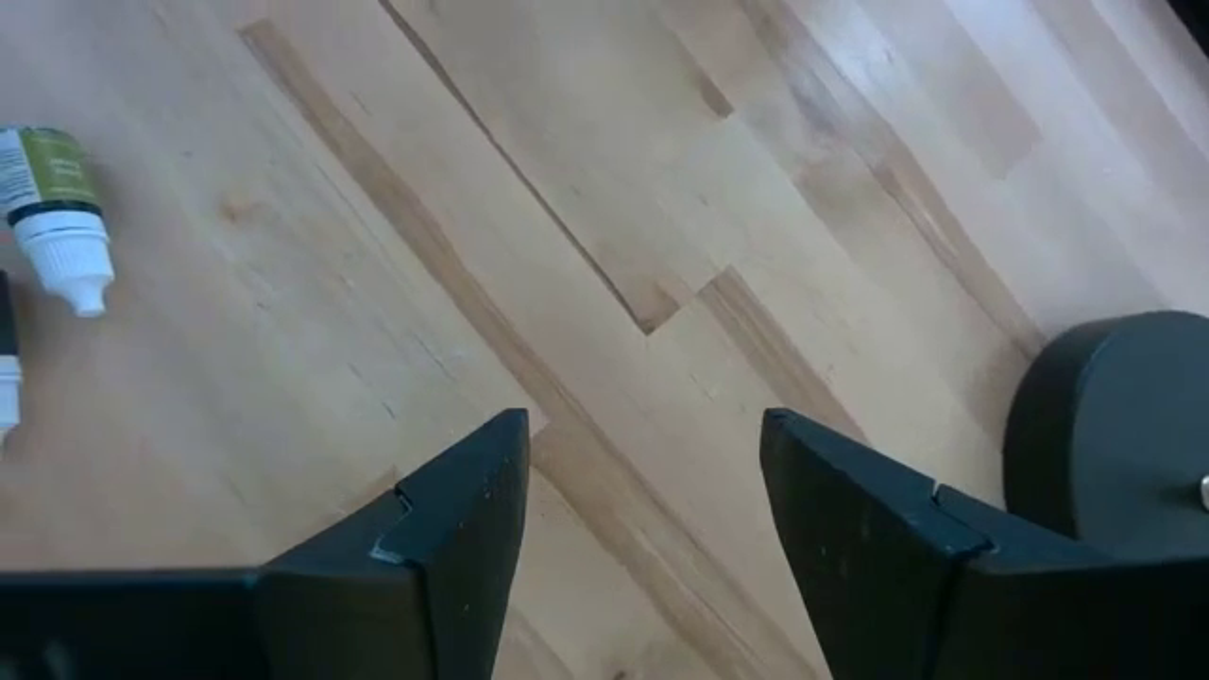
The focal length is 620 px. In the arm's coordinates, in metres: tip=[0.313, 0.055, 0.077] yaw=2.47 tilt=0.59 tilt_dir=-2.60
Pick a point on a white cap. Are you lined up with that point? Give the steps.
White cap: at (74, 261)
Going straight down, the gripper lands at: (571, 449)
Error right in the image ≈ -0.132 m
Error up in the image ≈ 0.045 m
Image right, in the arm's axes = (cos(yaw), sin(yaw)) = (cos(2.47), sin(2.47)) = (-0.783, 0.622)
Image up, in the arm's axes = (-sin(yaw), cos(yaw)) = (-0.622, -0.783)
Move = error right × image right + error up × image up = -0.132 × (-0.783, 0.622) + 0.045 × (-0.622, -0.783) = (0.075, -0.117) m
Goal = tip + move = (0.313, 0.055) + (0.075, -0.117) = (0.388, -0.062) m
Distance to move = √(0.075² + (-0.117)²) = 0.139 m
Lined up (within 0.02 m)? 0.139 ≥ 0.02, so no
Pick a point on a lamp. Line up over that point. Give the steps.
Lamp: at (1115, 444)
Going straight down, the gripper lands at: (571, 449)
Error right in the image ≈ 0.205 m
Error up in the image ≈ 0.002 m
Image right, in the arm's axes = (cos(yaw), sin(yaw)) = (cos(2.47), sin(2.47)) = (-0.783, 0.622)
Image up, in the arm's axes = (-sin(yaw), cos(yaw)) = (-0.622, -0.783)
Move = error right × image right + error up × image up = 0.205 × (-0.783, 0.622) + 0.002 × (-0.622, -0.783) = (-0.162, 0.126) m
Goal = tip + move = (0.313, 0.055) + (-0.162, 0.126) = (0.151, 0.181) m
Distance to move = √((-0.162)² + 0.126²) = 0.205 m
Lined up to begin with (within 0.02 m)? 0.205 ≥ 0.02, so no
